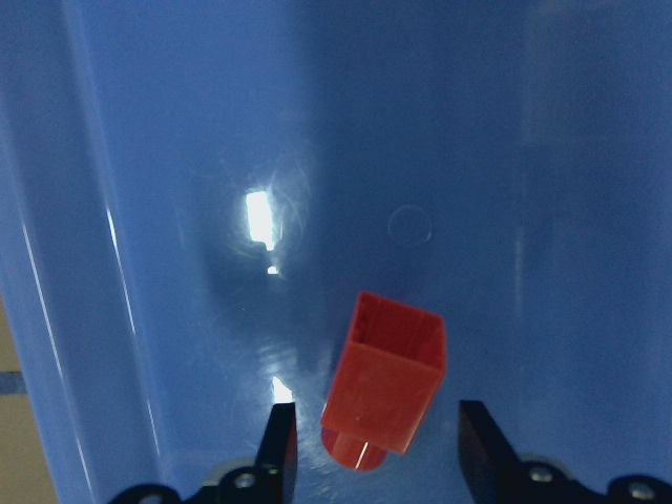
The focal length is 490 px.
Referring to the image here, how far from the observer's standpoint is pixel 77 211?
161mm

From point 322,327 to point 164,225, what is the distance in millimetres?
69

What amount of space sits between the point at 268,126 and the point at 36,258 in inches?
3.32

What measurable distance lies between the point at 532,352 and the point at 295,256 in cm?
10.1

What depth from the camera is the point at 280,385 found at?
19.2 centimetres

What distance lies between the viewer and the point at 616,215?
181mm

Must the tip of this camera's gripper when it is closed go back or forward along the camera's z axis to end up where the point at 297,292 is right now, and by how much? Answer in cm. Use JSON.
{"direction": "forward", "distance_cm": 2.3}

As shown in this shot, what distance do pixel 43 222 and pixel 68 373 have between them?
4.9cm

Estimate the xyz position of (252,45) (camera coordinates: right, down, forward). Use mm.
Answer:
(-29, -69, 162)

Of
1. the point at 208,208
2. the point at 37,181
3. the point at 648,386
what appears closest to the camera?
the point at 37,181

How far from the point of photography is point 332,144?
17.1 cm

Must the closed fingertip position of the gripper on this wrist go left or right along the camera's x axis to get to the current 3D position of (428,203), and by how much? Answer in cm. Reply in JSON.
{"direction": "right", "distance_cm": 2.0}

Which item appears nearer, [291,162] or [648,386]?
[291,162]

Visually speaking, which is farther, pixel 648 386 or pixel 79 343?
pixel 648 386

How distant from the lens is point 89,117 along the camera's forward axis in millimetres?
163

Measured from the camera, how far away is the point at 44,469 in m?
0.199

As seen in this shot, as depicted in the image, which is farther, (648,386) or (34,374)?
(648,386)

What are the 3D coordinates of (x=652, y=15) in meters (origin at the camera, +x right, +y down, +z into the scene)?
(0.107, -0.082, 0.165)

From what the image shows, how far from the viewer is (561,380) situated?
0.196 meters

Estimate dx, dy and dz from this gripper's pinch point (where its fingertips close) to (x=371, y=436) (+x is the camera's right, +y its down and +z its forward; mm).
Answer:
(-2, 3, 2)

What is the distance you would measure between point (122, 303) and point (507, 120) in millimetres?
154

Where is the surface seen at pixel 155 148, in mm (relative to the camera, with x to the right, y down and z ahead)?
(-63, -36, 168)

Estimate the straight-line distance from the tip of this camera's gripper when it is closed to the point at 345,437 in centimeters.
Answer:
1.6

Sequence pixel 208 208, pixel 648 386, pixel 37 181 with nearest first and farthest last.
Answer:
pixel 37 181
pixel 208 208
pixel 648 386

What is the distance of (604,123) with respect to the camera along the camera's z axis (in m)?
0.173

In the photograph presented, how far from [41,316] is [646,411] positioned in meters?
0.229

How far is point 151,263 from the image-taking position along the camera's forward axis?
0.582 feet
